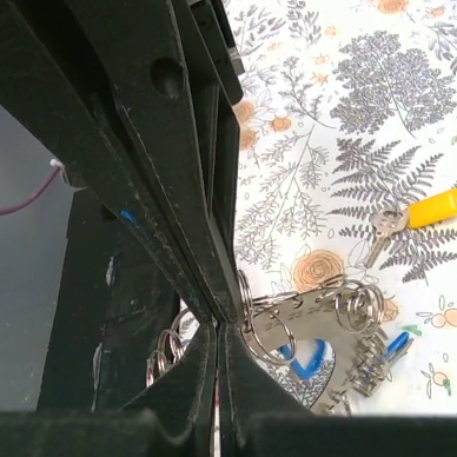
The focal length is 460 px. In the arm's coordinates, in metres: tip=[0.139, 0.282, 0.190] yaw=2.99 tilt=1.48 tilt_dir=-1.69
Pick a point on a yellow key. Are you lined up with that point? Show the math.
Yellow key: pixel (436, 209)
Where the gripper would land, going straight down: (315, 456)
Error right in the picture ≈ 0.108 m
Error up in the picture ≈ 0.157 m
Picture right, in the arm's axes = (cos(yaw), sin(yaw)) = (cos(2.99), sin(2.99)) = (-0.989, 0.151)
Picture up, in the arm's axes = (-sin(yaw), cos(yaw)) = (-0.151, -0.989)
Move = error right · picture right + error up · picture up = 0.108 · (-0.989, 0.151) + 0.157 · (-0.151, -0.989) = (-0.131, -0.139) m
New position = tip + move = (0.139, 0.282) + (-0.131, -0.139) = (0.008, 0.143) m
Length of the move = √((-0.131)² + (-0.139)²) = 0.191 m
Lined up (within 0.02 m)? 0.191 ≥ 0.02, so no
